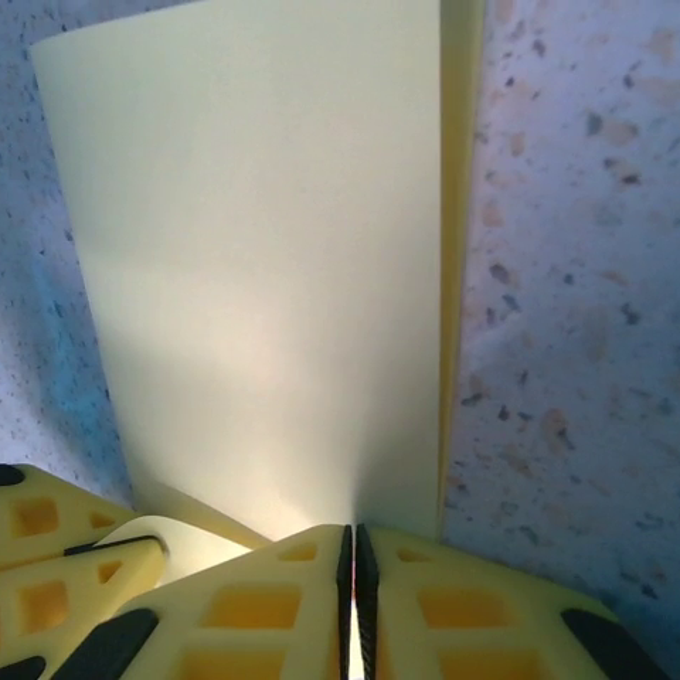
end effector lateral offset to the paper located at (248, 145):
Left 17 millimetres.
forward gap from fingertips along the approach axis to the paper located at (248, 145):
21 millimetres.
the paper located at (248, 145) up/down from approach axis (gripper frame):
Up 62 millimetres.
